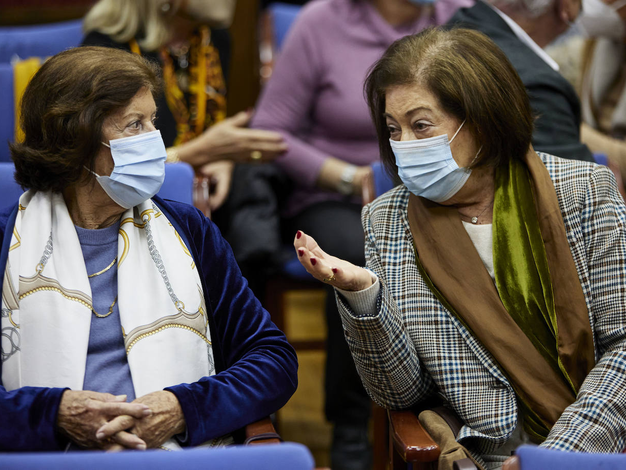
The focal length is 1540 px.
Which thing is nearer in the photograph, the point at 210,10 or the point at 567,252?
the point at 567,252

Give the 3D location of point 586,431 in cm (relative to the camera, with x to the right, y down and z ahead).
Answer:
(56, 40, 316)

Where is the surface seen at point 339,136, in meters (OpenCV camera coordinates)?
(0.10, -0.38, 6.01)

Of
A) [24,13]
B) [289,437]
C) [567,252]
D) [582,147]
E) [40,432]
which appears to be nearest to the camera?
[40,432]

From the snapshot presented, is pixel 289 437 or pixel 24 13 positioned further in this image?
pixel 24 13

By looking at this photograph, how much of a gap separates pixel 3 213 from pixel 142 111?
1.26ft

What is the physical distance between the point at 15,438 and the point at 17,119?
1019mm

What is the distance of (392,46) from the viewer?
3775mm

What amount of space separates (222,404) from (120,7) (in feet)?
9.83

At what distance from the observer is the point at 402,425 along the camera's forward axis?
335 cm

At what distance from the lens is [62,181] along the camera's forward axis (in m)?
3.41

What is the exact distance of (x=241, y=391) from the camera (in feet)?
10.6

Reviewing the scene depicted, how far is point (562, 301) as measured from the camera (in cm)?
347

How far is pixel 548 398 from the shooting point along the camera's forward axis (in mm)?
3395

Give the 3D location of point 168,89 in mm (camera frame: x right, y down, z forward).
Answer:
(-566, -569, 6011)

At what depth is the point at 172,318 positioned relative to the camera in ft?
10.9

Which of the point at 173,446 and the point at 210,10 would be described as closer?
the point at 173,446

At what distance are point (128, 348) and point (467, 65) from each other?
3.38ft

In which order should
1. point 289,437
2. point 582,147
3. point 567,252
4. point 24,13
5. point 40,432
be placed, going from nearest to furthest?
point 40,432
point 567,252
point 582,147
point 289,437
point 24,13

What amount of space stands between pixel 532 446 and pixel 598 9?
3374mm

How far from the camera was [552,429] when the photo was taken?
128 inches

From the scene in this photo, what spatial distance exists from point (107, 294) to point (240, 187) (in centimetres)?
253

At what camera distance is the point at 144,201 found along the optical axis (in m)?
3.57
